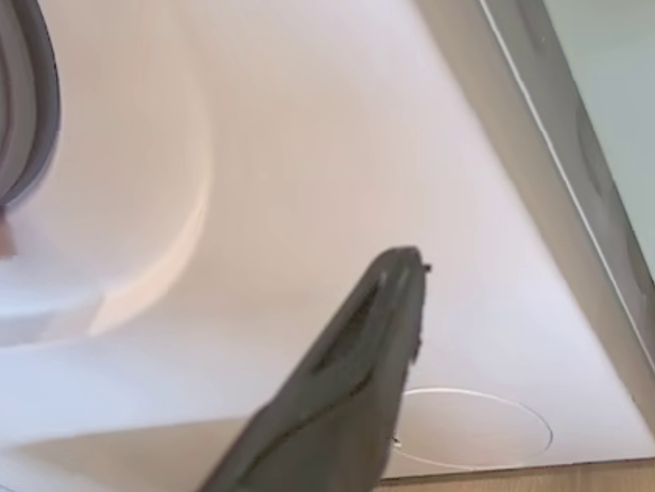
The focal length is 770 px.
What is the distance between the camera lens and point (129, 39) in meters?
0.314

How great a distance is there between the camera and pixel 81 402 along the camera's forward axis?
55.1cm

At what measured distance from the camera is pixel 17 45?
1.099 ft

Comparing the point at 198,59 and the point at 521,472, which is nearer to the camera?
the point at 198,59

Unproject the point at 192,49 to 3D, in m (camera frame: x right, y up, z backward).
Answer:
(-0.046, 0.069, -0.285)

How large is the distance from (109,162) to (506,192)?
185 mm

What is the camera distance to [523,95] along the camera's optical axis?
0.275 m

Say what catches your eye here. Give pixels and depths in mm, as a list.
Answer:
- white washing machine [262,98]: 293 mm

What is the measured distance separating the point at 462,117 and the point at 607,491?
330mm

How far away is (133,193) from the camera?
39.4cm

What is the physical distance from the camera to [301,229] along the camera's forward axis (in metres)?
0.350

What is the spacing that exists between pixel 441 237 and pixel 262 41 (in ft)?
0.375

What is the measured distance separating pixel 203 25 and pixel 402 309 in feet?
0.683

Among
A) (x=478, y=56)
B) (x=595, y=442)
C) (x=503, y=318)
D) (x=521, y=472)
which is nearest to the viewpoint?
(x=478, y=56)

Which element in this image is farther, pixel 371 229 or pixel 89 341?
pixel 89 341

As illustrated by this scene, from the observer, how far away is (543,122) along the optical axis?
0.277m

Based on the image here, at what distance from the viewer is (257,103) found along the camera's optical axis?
0.973ft

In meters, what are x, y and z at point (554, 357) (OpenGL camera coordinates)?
(0.115, -0.061, -0.387)
